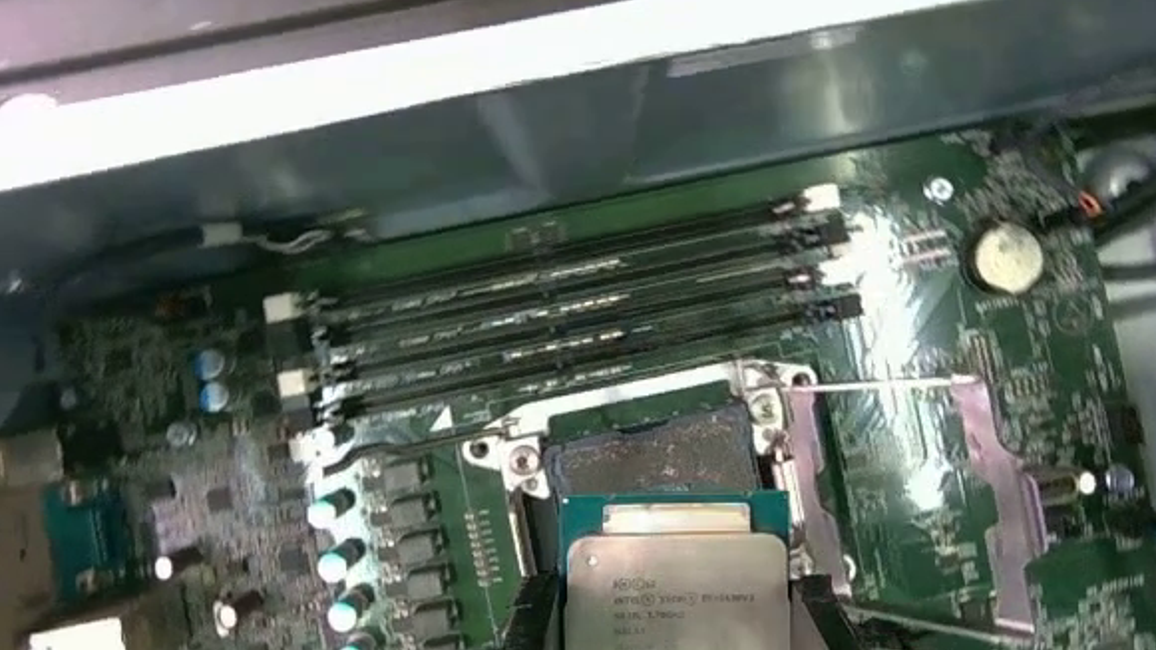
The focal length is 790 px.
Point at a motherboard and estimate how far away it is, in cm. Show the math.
Pixel: (329, 444)
Edges: (59, 584), (1132, 413)
Span in the image = √((1132 - 59)² + (584 - 413)²) = 1087 px
Actual span ≈ 30.3 cm
Depth = focal length · actual span / span in the image = 790 · 30.3 / 1087 = 22.0 cm
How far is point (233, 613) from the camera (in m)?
0.211
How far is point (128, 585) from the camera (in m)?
0.216
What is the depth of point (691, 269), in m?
0.224
